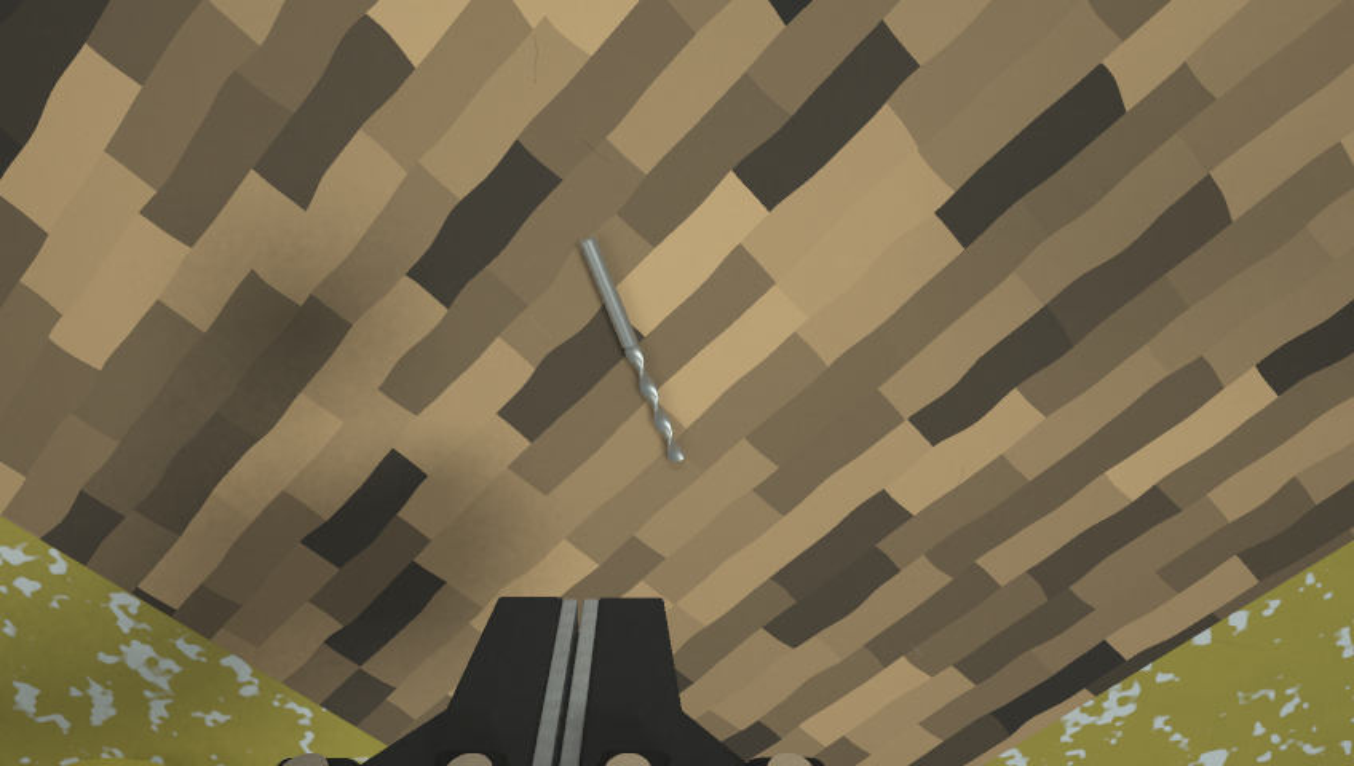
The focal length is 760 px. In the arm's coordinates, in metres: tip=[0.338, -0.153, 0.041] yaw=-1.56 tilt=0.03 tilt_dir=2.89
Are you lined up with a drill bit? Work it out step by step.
Drill bit: pixel (628, 339)
Spot straight below the gripper: (627, 329)
Error right in the image ≈ 0.000 m
Error up in the image ≈ -0.003 m
Image right, in the arm's axes = (cos(yaw), sin(yaw)) = (cos(-1.56), sin(-1.56)) = (0.011, -1.000)
Image up, in the arm's axes = (-sin(yaw), cos(yaw)) = (1.000, 0.011)
Move = error right × image right + error up × image up = 0.000 × (0.011, -1.000) + (-0.003) × (1.000, 0.011) = (-0.003, 0.000) m
Target = tip + move = (0.338, -0.153) + (-0.003, 0.000) = (0.335, -0.153) m
Distance to move = √((-0.003)² + 0.000²) = 0.003 m
Lined up (within 0.02 m)? 0.003 < 0.02, so yes
